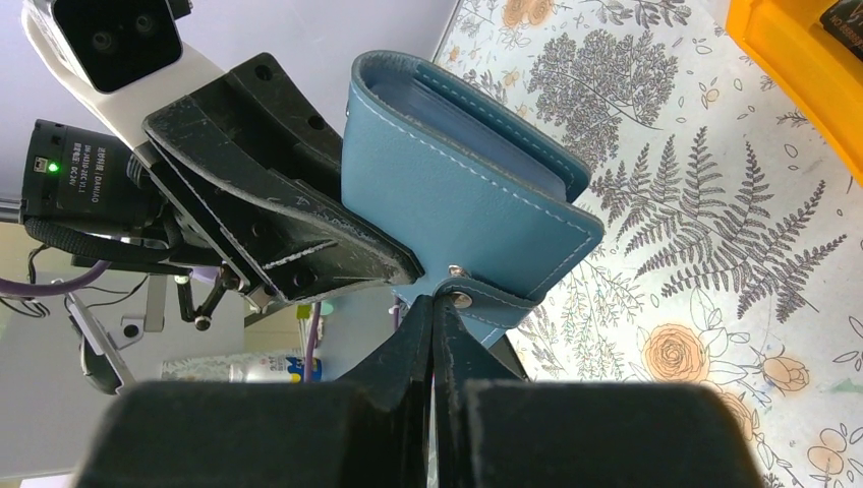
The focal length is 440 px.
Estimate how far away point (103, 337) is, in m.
0.629
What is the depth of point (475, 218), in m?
0.125
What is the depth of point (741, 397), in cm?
23.1
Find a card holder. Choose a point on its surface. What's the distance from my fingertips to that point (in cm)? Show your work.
Where the fingertips would meet: pixel (433, 303), depth ≈ 14.9 cm
Card holder: pixel (459, 180), depth ≈ 11.8 cm
Ahead = object depth - fingertip depth = 11.8 - 14.9 = -3.1 cm
Right of the fingertips ≈ 0.7 cm
Down from the fingertips ≈ -3.7 cm
Total distance = sqrt(ahead^2 + right^2 + down^2) = sqrt((-3.1)^2 + 0.7^2 + (-3.7)^2) = 4.9 cm
